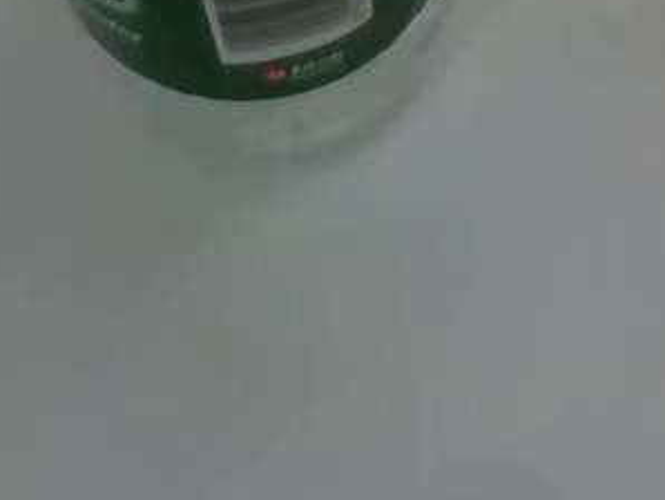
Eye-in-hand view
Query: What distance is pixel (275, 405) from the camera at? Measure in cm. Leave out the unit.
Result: 20.6
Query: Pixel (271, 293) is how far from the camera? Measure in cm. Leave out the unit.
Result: 21.2
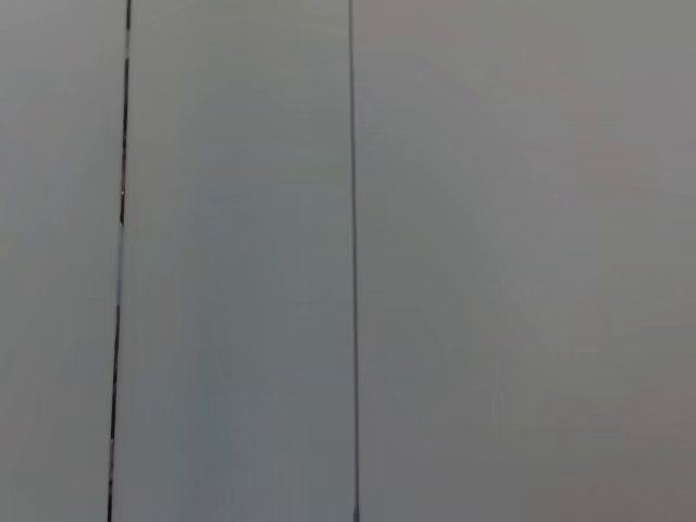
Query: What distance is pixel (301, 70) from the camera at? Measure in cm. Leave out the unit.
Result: 54.6
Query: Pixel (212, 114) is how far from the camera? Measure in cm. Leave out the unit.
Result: 63.9
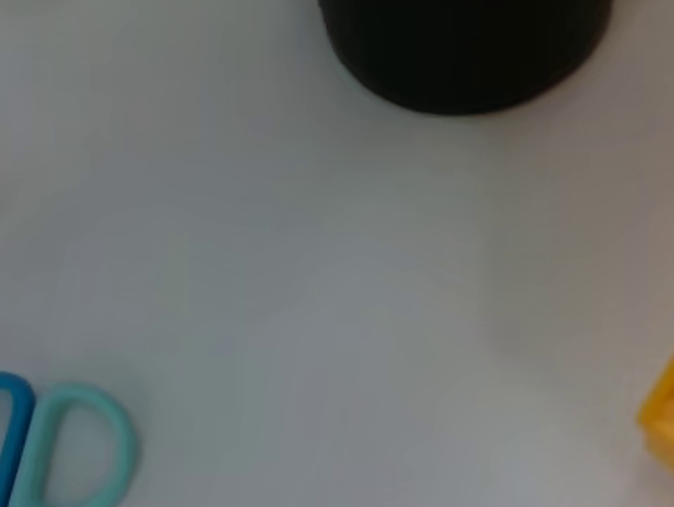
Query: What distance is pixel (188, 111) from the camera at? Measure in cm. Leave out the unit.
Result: 29.9
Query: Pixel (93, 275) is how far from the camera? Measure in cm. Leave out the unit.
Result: 28.2
